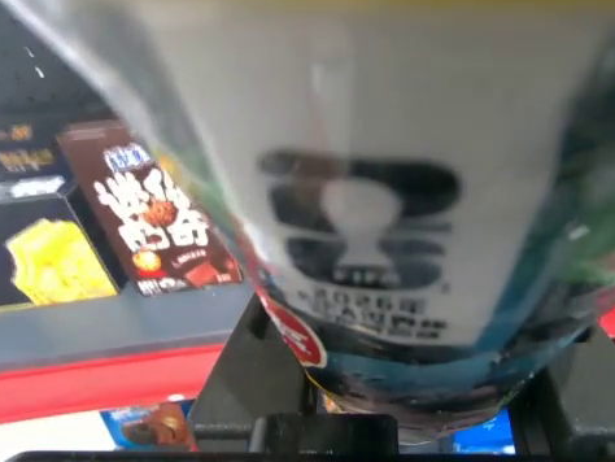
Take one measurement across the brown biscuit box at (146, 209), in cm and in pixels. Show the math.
Actual size ≈ 14.7 cm
Endpoints: (93, 122), (193, 287)
Size in pixels = √((193 − 93)² + (287 − 122)²) = 193 px
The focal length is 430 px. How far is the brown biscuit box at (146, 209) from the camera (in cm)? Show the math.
Depth = focal length × actual size ÷ size in pixels = 430 × 14.7 ÷ 193 = 32.8 cm
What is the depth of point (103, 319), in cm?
34.5
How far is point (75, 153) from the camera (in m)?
0.29
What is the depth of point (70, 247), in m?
0.33
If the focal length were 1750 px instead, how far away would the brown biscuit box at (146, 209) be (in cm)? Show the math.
Depth = focal length × actual size ÷ size in pixels = 1750 × 14.7 ÷ 193 = 133.3 cm
